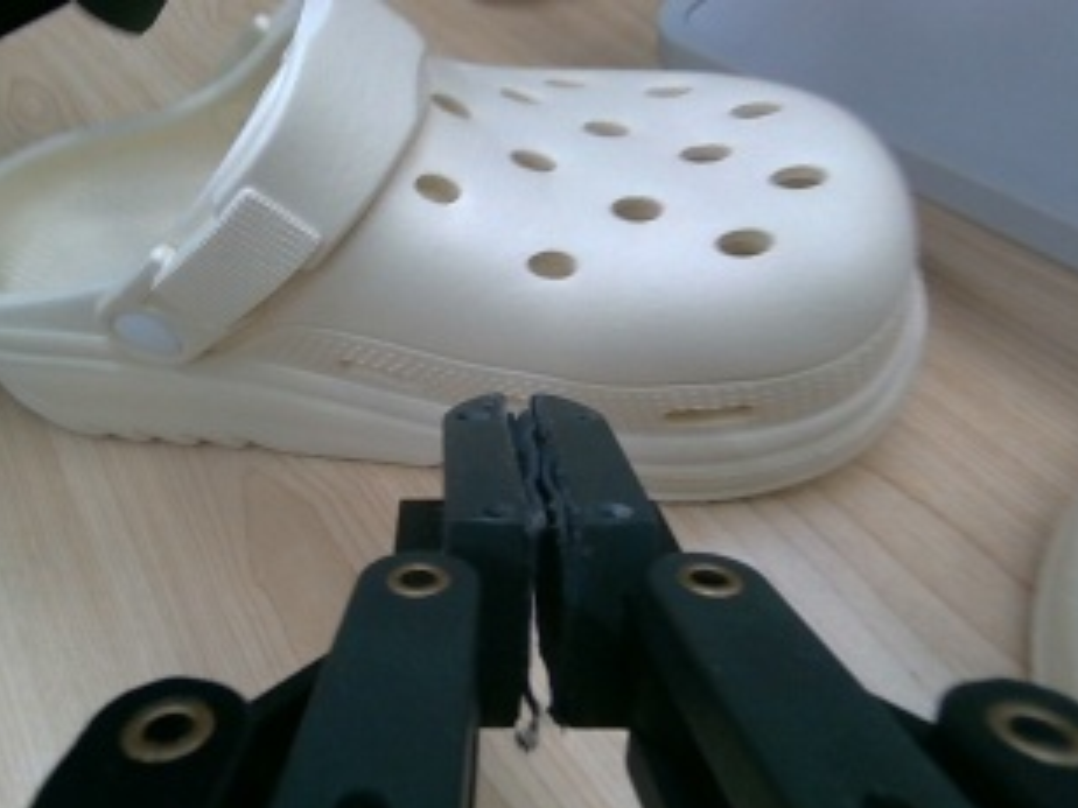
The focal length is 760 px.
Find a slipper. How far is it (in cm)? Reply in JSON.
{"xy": [400, 232], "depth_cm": 15.1}
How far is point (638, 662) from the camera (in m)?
0.077
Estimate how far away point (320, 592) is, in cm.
19.1
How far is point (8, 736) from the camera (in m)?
0.186
